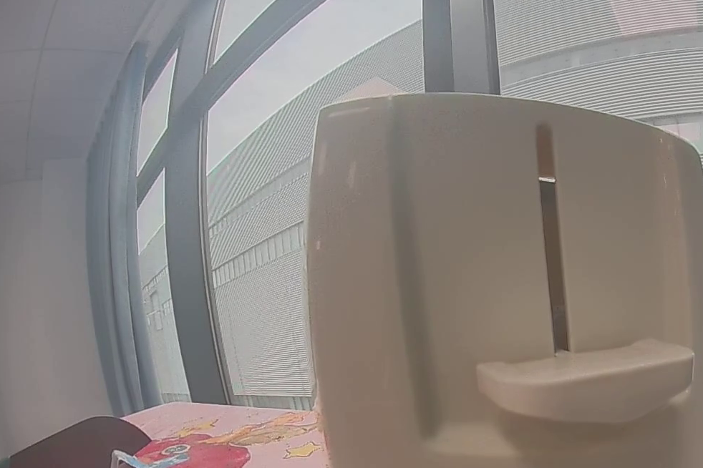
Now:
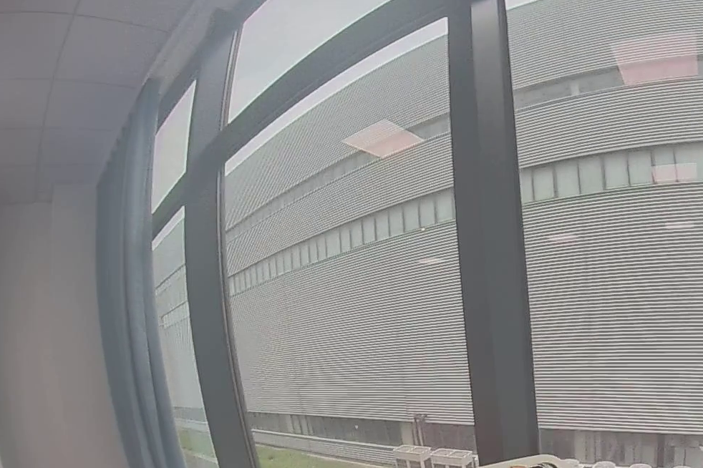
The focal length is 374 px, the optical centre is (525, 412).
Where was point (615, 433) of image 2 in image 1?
hidden
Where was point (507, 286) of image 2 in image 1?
hidden
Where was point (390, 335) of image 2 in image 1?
hidden
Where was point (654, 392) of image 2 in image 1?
hidden
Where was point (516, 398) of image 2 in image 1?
hidden
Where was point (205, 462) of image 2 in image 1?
hidden
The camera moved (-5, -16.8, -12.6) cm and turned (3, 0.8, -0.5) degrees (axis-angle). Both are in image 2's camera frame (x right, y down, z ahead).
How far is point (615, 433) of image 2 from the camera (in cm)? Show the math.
Same point in image 1: hidden, so can't triangulate
Estimated depth: about 77.6 cm
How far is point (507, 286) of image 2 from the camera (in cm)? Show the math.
Same point in image 1: hidden, so can't triangulate
Estimated depth: about 73.9 cm
